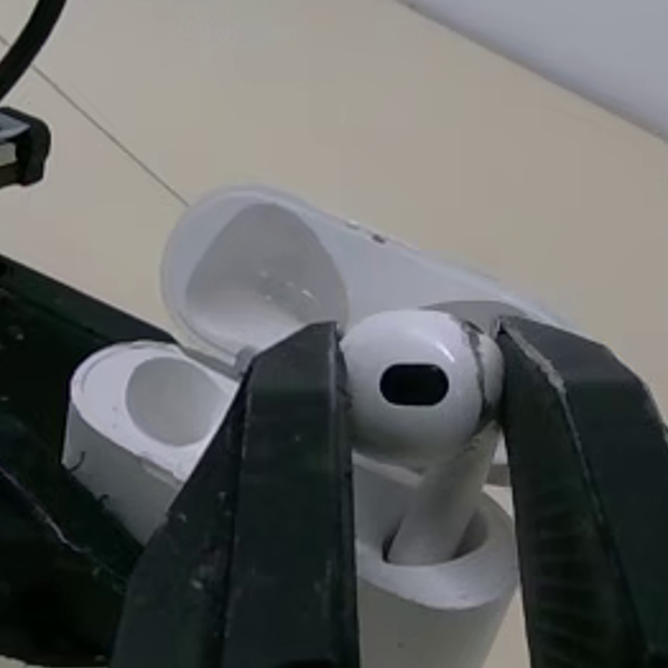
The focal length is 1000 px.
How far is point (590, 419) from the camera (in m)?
0.07
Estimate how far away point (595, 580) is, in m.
0.07
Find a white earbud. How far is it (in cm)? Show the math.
Location: (419, 383)
Endpoints: (416, 312), (450, 558)
Size in pixels = sqrt((450 - 416)^2 + (558 - 312)^2) = 248 px
Physical size: about 2.5 cm
Distance from the camera = focal length * physical size / size in pixels = 1000 * 2.5 / 248 = 10.1 cm
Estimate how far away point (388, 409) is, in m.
0.09
